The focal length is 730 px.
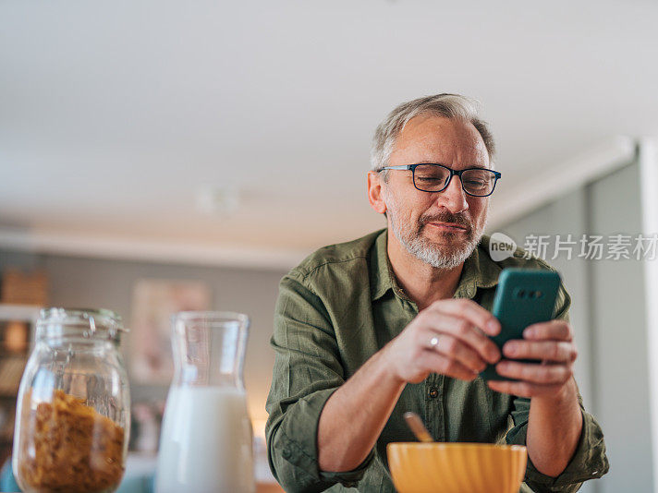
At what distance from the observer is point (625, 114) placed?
3897 mm

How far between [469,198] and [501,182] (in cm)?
398

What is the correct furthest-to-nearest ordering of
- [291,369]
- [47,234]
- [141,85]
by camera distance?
[47,234] → [141,85] → [291,369]

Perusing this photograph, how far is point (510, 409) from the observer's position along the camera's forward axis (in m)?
1.34

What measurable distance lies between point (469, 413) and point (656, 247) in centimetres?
320

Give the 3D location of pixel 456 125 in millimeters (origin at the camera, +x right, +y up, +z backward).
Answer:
(241, 229, -1383)

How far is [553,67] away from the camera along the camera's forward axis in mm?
3374

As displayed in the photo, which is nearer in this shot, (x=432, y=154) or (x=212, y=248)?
(x=432, y=154)

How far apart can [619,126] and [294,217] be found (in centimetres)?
292

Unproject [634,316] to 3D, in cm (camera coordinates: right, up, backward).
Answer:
(178, -41, -428)

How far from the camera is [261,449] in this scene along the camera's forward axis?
20.8 feet

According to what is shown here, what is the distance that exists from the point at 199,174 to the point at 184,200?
71cm

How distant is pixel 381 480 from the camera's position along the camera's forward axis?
1.23 meters

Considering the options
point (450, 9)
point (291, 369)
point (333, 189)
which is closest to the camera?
point (291, 369)

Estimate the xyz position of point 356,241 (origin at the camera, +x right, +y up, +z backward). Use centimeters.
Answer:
(6, 1, -153)

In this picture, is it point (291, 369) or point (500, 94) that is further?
point (500, 94)

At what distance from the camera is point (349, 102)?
3.84m

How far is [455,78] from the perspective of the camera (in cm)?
351

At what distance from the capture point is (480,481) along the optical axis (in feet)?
2.29

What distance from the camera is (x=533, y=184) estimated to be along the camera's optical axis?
5134mm

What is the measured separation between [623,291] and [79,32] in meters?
3.31

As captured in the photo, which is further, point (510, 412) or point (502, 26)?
point (502, 26)

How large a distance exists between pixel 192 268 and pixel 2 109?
358 centimetres
